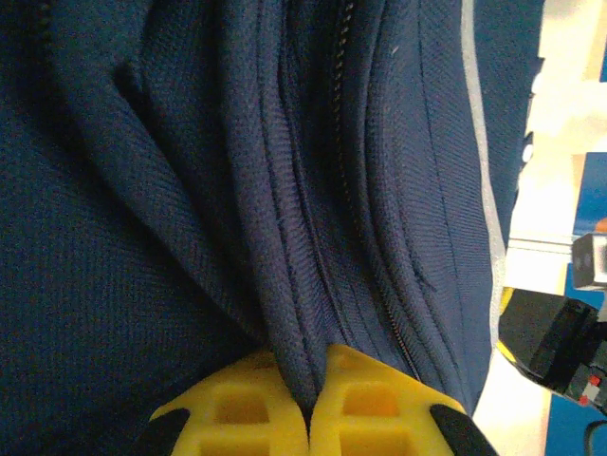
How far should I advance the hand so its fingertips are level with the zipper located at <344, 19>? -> About 15 mm along the axis.
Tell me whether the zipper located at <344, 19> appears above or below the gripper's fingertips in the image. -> In the image, the zipper located at <344, 19> is above the gripper's fingertips.
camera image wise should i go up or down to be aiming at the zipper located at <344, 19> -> Up from the camera's view.
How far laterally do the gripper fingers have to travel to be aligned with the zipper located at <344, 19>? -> Close to 6 mm right.
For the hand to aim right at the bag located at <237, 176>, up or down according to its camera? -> It has to go up to point at the bag located at <237, 176>.
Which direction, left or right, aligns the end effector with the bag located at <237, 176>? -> I'm going with left.
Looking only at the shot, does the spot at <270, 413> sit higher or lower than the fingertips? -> The spot at <270, 413> is lower in the shot.
